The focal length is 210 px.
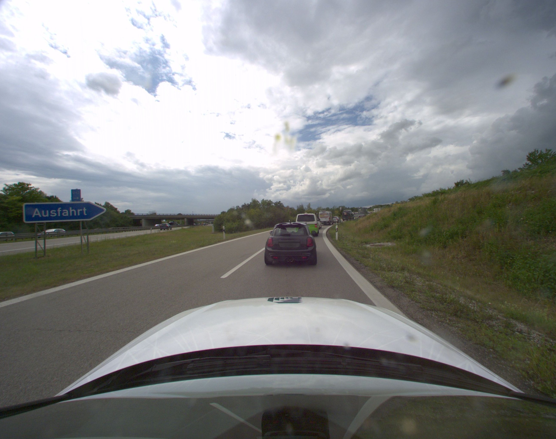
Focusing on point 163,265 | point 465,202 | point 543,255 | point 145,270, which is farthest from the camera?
point 465,202

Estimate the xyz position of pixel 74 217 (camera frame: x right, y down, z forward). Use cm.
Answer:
(-1076, -4, 1078)

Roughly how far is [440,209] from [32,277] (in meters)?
17.8

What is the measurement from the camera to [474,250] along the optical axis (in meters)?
7.04

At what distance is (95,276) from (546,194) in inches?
581

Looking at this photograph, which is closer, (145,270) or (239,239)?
(145,270)

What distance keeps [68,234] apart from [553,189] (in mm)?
47688

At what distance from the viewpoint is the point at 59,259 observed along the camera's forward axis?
395 inches

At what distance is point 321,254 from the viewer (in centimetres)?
891

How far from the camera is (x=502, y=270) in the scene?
218 inches

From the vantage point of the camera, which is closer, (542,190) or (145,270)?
(145,270)

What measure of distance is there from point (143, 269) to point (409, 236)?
11.5 m

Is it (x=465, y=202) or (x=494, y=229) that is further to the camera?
(x=465, y=202)

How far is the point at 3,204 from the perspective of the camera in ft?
153

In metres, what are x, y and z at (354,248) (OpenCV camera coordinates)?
(3.63, 1.53, 10.48)

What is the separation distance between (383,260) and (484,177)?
3900 centimetres

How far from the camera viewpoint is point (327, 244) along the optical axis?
1181 centimetres

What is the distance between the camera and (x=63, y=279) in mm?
5364

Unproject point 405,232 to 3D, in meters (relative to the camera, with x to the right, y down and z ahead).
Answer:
(7.05, 0.82, 11.85)

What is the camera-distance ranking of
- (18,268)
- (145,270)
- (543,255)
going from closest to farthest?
(543,255), (145,270), (18,268)

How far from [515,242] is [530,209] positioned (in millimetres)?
1666

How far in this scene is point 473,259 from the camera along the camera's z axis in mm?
6832

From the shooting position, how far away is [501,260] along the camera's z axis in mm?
5881
